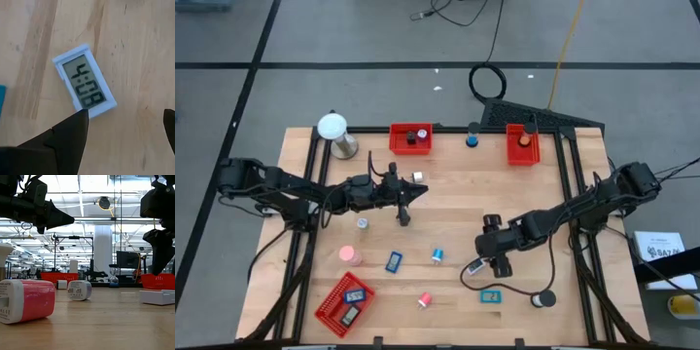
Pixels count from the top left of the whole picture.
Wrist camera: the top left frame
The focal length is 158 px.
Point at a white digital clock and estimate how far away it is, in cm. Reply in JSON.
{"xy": [84, 80], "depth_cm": 13.9}
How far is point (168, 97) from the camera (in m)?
0.153
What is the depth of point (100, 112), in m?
0.138
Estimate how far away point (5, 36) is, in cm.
15.4
